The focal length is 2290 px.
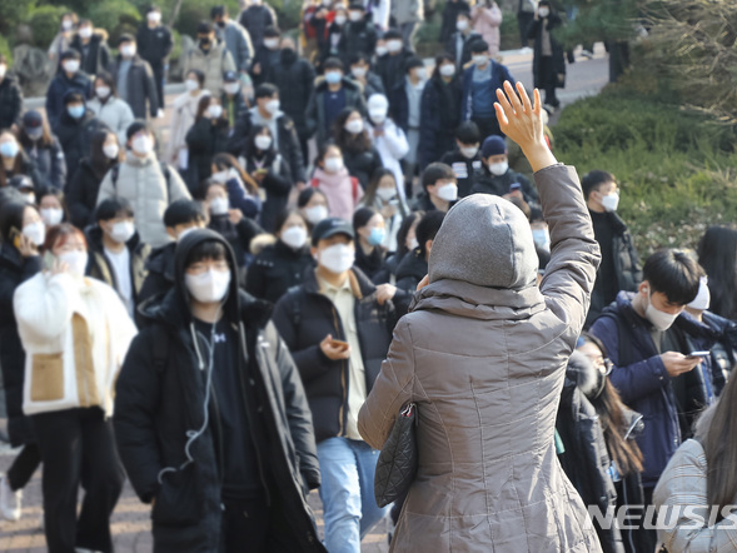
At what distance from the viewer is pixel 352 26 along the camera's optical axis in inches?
1504

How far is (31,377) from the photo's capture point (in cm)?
1279

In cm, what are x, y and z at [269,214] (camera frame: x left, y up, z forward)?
(104, 65, 2419)

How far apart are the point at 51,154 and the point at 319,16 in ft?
55.6

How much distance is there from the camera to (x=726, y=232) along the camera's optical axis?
14.0 meters

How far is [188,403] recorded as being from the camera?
965 centimetres

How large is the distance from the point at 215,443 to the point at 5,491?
534 centimetres

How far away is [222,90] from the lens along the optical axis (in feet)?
108

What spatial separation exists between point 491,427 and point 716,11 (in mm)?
15312

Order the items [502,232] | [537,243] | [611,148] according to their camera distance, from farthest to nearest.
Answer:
[611,148], [537,243], [502,232]

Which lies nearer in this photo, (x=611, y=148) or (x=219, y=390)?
(x=219, y=390)

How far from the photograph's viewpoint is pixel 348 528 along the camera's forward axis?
35.7 feet

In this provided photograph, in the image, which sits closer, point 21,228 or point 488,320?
point 488,320

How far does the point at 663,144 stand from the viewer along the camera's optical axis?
2661 centimetres

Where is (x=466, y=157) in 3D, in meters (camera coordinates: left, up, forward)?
(-0.81, 0.99, 18.94)

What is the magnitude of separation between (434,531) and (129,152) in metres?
15.0

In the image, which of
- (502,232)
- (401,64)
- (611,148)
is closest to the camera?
(502,232)

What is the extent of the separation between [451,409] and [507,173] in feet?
36.5

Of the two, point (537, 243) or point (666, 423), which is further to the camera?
point (537, 243)

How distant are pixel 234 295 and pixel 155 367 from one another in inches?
23.8

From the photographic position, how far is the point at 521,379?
6.24m

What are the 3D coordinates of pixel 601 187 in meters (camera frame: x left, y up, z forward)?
(-1.55, 0.60, 15.26)

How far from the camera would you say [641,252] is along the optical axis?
75.0ft
